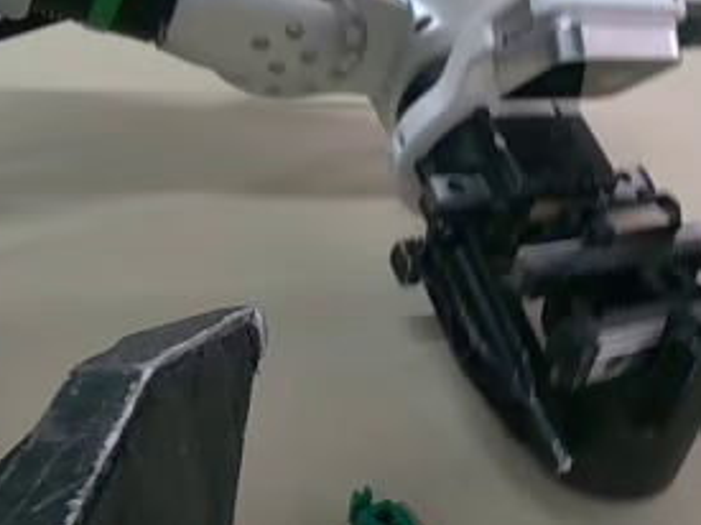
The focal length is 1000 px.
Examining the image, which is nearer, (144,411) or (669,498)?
(144,411)

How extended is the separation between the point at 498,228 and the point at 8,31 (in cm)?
18.6

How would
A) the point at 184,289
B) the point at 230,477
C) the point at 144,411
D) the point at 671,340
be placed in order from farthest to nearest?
the point at 184,289, the point at 671,340, the point at 230,477, the point at 144,411

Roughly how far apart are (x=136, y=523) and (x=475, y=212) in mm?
211

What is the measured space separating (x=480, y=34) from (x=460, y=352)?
9.2 cm

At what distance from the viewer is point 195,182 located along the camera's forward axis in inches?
14.40

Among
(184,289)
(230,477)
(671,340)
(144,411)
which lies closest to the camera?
(144,411)

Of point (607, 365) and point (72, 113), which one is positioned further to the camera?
point (72, 113)

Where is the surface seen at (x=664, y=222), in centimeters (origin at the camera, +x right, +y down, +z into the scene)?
(8.3, -1.0, 25.5)

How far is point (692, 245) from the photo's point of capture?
252 mm

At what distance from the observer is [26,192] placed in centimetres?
34.8

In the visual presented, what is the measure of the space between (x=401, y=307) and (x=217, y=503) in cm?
23.3

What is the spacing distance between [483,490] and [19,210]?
6.88 inches

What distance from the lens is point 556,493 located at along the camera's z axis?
0.891ft

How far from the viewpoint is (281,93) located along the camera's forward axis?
344 millimetres

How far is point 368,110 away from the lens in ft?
1.367

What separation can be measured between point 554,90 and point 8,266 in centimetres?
17.0

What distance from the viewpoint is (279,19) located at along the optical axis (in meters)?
0.317

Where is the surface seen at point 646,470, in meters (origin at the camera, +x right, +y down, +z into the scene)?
(0.079, 0.056, 0.262)

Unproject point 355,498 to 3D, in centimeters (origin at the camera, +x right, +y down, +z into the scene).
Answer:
(0.2, 5.7, 25.0)

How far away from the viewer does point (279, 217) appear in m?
0.356

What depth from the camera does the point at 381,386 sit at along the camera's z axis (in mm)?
296

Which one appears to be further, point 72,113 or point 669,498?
point 72,113
